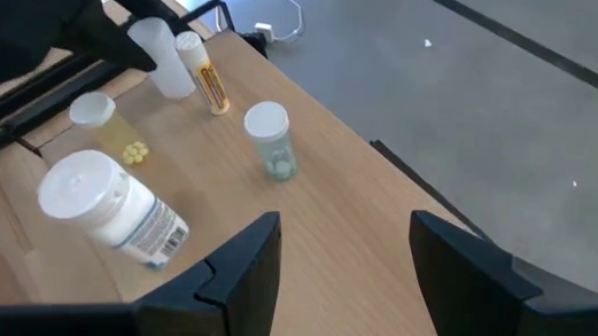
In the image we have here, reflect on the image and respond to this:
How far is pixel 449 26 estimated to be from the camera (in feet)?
5.518

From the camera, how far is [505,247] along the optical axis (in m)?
1.166

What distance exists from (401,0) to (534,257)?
133.0 centimetres

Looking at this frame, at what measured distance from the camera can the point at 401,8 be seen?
1783mm

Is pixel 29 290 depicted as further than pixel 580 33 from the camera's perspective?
No

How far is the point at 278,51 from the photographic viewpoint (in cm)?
173.8

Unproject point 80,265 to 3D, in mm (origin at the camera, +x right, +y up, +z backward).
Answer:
(-244, -109, -425)

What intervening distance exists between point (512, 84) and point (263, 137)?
1.579 meters

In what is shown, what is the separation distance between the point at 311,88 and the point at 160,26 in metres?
1.354

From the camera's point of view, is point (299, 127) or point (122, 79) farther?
point (122, 79)

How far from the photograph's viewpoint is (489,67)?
153.5 cm

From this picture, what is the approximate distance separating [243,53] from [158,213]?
0.186 meters

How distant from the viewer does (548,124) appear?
136.4 cm

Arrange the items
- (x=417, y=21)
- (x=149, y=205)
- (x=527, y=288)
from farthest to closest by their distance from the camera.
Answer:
(x=417, y=21) → (x=149, y=205) → (x=527, y=288)

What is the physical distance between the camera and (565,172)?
1.261 meters

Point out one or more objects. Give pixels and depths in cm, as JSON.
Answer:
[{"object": "yellow-pill jar", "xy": [114, 129], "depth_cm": 25.9}, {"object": "big white jar", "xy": [108, 203], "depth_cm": 19.0}, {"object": "green-filled bottle", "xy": [271, 138], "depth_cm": 22.2}]

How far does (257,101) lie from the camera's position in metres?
0.314

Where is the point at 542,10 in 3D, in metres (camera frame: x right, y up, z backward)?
(1.138, 0.736, -1.655)
